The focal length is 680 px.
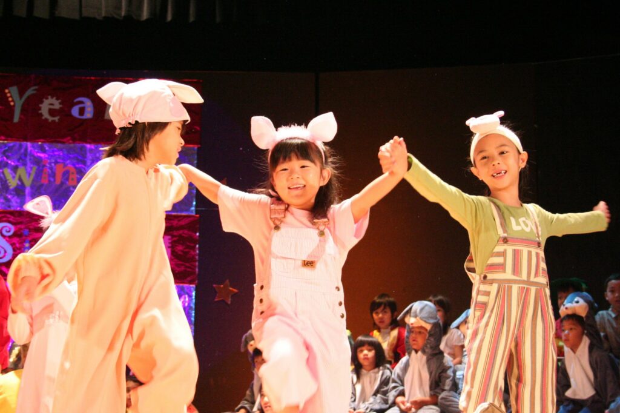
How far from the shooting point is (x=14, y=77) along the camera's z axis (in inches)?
234

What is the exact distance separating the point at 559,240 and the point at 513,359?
2776 mm

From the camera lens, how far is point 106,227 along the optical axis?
246 cm

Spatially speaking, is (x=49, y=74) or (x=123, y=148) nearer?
(x=123, y=148)

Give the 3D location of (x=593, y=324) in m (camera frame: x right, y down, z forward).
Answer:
(1.91, 0.80, 4.62)

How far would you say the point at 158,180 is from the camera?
2686 millimetres

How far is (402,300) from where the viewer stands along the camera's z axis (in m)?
5.69

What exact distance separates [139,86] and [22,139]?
377 centimetres

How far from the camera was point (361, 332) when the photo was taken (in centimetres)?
573

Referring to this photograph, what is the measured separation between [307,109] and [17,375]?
10.6ft

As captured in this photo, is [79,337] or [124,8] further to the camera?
[124,8]

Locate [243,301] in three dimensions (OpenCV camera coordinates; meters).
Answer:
(-0.56, 0.81, 5.81)

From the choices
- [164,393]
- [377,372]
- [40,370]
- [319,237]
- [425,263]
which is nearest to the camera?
[164,393]

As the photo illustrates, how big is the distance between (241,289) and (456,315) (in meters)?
1.81

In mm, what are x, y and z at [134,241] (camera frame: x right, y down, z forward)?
(-630, 127, 2459)

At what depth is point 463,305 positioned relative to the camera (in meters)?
5.63

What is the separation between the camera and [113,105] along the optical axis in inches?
104

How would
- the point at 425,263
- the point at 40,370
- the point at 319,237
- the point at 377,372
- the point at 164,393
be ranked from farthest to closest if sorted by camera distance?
the point at 425,263 → the point at 377,372 → the point at 40,370 → the point at 319,237 → the point at 164,393

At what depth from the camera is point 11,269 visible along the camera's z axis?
7.06 ft

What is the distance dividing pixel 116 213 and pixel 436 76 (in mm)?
3897

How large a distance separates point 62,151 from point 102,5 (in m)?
1.43

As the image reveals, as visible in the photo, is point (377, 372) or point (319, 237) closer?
point (319, 237)

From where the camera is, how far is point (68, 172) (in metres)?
5.94
